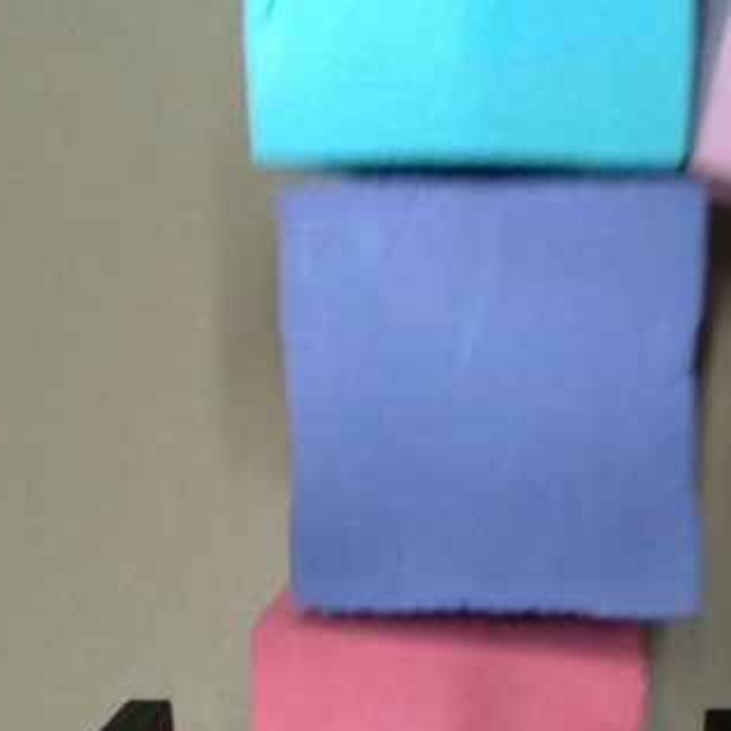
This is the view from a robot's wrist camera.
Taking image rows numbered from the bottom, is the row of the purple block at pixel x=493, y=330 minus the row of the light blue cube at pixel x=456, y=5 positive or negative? Negative.
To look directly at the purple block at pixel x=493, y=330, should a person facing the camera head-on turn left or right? Left.
